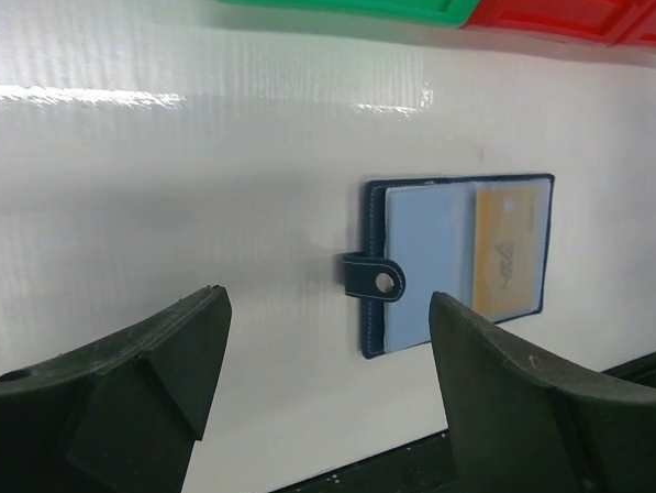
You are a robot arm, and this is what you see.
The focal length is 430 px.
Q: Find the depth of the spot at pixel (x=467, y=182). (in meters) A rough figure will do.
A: 0.26 m
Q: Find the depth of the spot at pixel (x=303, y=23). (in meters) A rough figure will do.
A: 0.21 m
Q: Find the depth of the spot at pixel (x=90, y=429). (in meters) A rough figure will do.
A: 0.07 m
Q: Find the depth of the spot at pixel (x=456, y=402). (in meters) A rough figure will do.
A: 0.11 m
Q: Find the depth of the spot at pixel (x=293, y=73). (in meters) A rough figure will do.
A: 0.21 m
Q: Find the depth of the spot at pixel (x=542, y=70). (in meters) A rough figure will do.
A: 0.28 m
